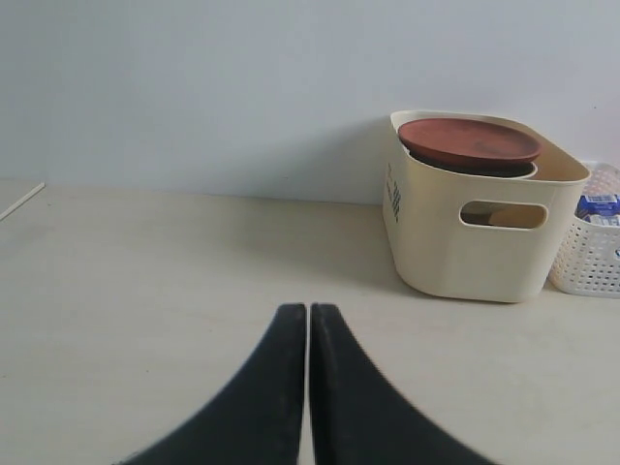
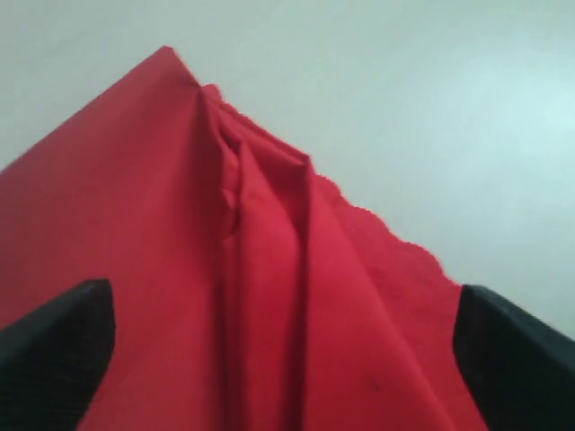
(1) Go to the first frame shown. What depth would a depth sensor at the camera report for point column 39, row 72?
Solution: Close to 575 millimeters.
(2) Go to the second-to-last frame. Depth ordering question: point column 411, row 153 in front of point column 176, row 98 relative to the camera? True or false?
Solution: True
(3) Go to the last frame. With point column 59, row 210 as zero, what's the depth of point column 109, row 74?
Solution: About 63 millimeters.
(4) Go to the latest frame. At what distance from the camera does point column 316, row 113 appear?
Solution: Roughly 303 millimeters from the viewpoint.
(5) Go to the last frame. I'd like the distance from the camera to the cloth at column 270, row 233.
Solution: That's 247 millimeters.
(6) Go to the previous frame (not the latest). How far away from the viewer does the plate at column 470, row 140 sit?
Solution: Roughly 500 millimeters from the viewpoint.
